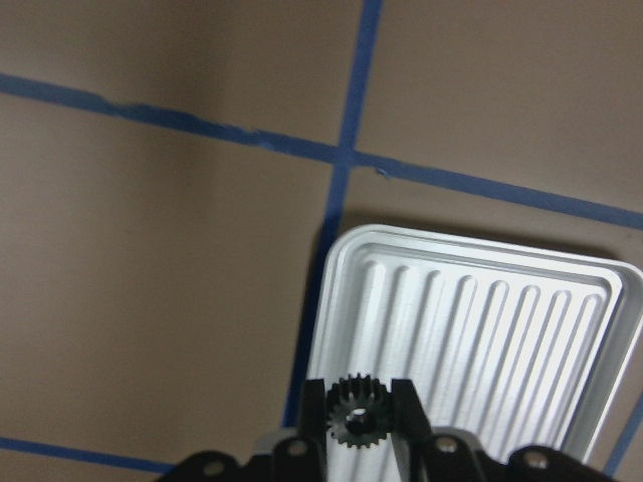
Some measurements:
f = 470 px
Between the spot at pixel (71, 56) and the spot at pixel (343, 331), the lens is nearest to the spot at pixel (71, 56).
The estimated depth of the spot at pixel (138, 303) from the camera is 11.3 in.
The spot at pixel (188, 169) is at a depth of 10.3 in.
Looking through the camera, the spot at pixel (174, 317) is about 11.5 in away.
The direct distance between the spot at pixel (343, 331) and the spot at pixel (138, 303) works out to 5.0 in.
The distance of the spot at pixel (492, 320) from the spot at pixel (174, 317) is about 7.8 in.
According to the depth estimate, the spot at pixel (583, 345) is 11.8 in from the camera.
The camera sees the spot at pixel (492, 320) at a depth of 11.5 in.
